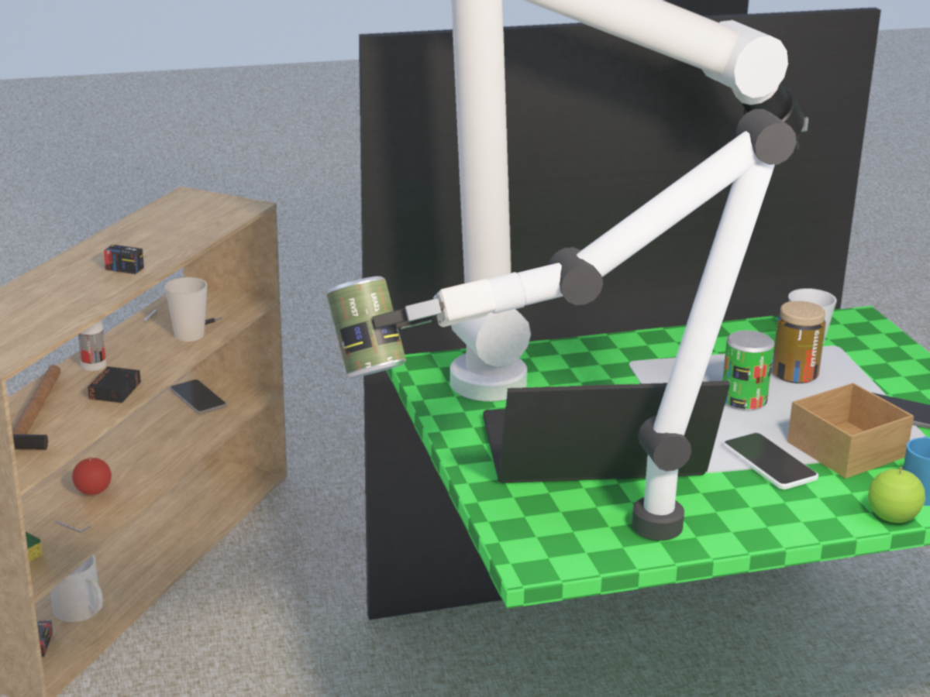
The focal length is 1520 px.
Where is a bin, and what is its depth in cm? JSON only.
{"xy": [852, 419], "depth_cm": 236.3}
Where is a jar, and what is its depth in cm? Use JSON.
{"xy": [799, 341], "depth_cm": 245.6}
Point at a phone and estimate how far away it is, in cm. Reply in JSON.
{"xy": [770, 461], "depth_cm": 224.9}
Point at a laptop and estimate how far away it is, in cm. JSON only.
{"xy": [592, 431], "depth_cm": 212.9}
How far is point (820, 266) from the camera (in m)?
2.87
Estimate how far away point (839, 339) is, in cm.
265.6
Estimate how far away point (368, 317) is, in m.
1.82
